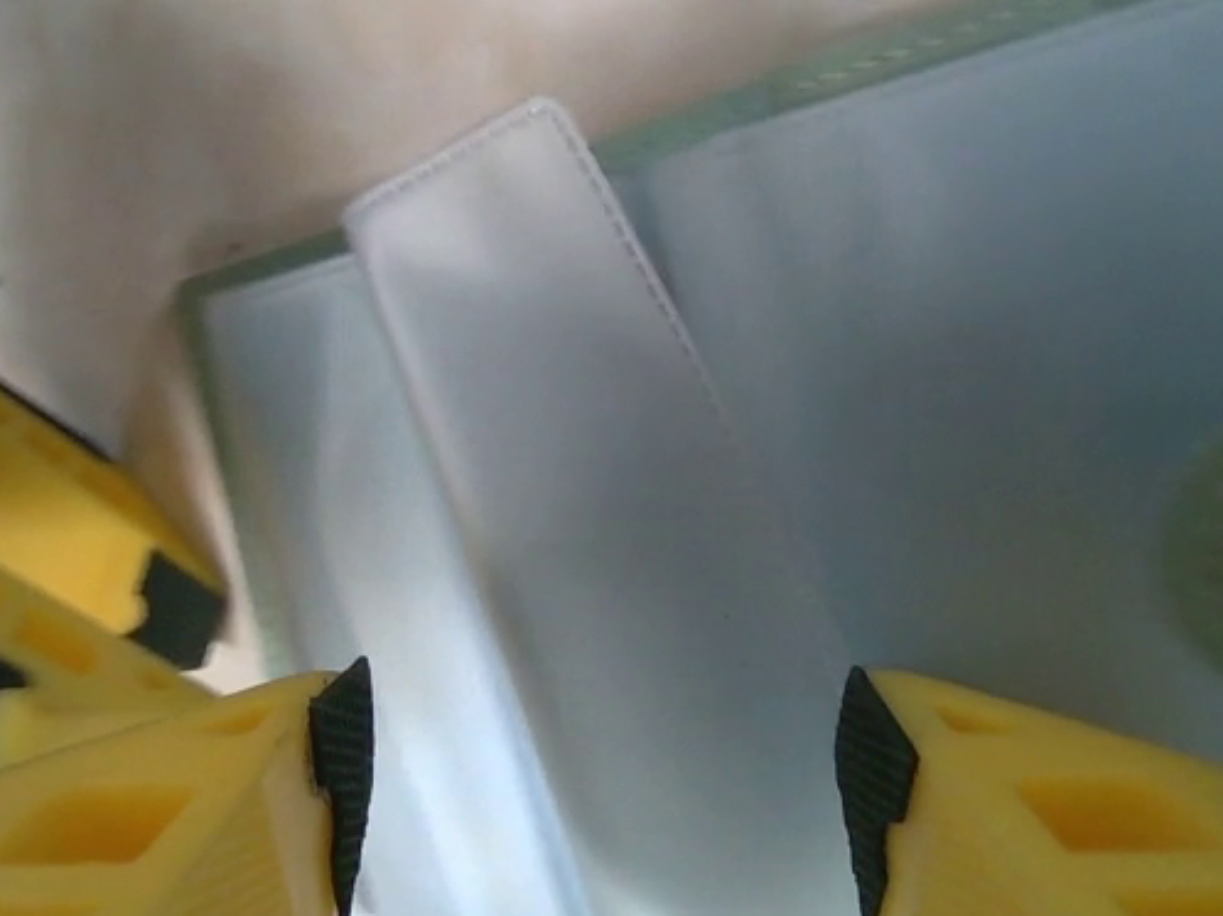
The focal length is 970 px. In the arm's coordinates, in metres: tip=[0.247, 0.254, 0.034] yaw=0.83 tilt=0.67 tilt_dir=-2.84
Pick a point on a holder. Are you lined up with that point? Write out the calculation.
Holder: pixel (1040, 222)
Going straight down, the gripper lands at: (688, 655)
Gap right in the picture ≈ 0.033 m
Gap up in the picture ≈ 0.047 m
Picture right, in the arm's axes = (cos(yaw), sin(yaw)) = (cos(0.83), sin(0.83)) = (0.675, 0.738)
Picture up, in the arm's axes = (-sin(yaw), cos(yaw)) = (-0.738, 0.675)
Move = gap right * picture right + gap up * picture up = 0.033 * (0.675, 0.738) + 0.047 * (-0.738, 0.675) = (-0.012, 0.056) m
Goal = tip + move = (0.247, 0.254) + (-0.012, 0.056) = (0.235, 0.310) m
Distance to move = sqrt((-0.012)^2 + 0.056^2) = 0.057 m
Lined up (within 0.02 m)? 0.057 >= 0.02, so no
